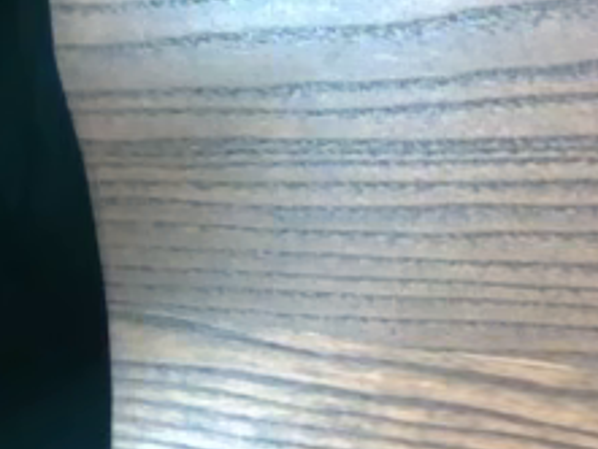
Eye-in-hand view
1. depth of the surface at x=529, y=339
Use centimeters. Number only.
24
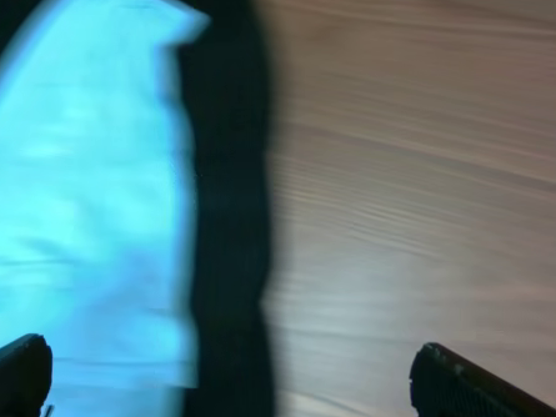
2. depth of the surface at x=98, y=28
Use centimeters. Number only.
32
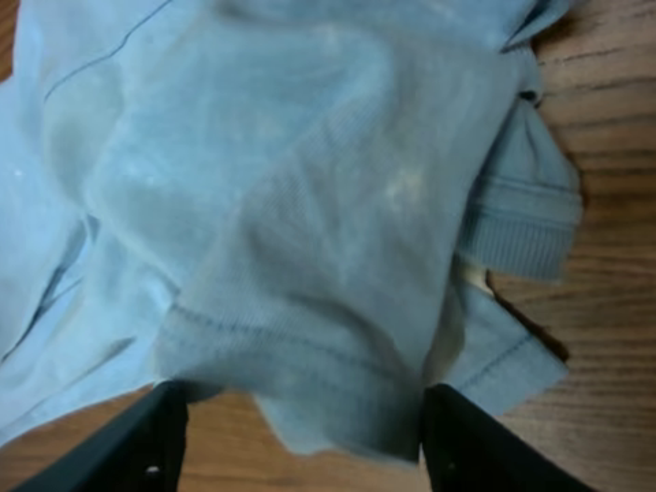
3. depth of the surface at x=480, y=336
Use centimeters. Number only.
15
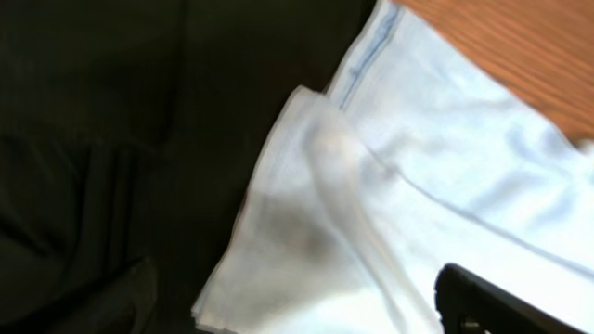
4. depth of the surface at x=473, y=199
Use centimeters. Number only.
19
